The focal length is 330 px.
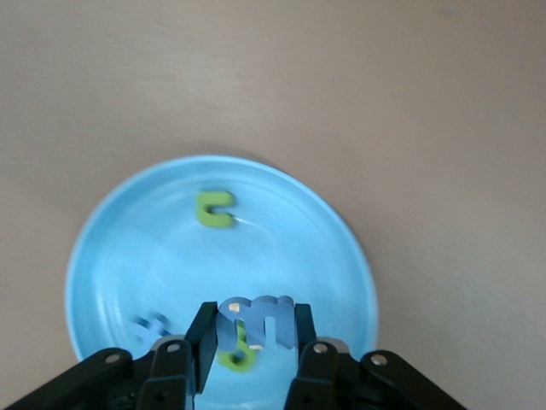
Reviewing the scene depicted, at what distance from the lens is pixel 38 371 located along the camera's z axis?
0.252m

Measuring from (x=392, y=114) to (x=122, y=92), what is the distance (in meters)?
0.181

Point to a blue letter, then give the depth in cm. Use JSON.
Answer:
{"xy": [256, 318], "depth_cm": 14.3}

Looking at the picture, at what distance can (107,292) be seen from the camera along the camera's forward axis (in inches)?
9.00

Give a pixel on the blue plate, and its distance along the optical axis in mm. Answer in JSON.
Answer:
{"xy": [316, 256], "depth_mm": 217}

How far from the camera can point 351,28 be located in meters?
0.209

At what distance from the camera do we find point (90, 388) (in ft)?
0.312

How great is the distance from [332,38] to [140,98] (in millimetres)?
134

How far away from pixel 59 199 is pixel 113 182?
43 millimetres

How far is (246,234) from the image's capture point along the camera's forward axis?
22.3 cm

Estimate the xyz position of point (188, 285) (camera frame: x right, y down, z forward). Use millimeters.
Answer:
(-61, 54, 231)

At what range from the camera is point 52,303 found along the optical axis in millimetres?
245

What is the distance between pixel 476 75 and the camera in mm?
206

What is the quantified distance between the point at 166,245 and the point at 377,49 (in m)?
0.190

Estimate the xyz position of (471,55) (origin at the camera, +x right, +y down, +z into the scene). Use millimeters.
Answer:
(123, -96, 206)

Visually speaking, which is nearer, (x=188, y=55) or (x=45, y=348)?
(x=188, y=55)

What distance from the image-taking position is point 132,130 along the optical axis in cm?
22.7

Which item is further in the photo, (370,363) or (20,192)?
(20,192)

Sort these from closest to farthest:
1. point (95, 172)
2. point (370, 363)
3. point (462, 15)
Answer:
point (370, 363), point (462, 15), point (95, 172)
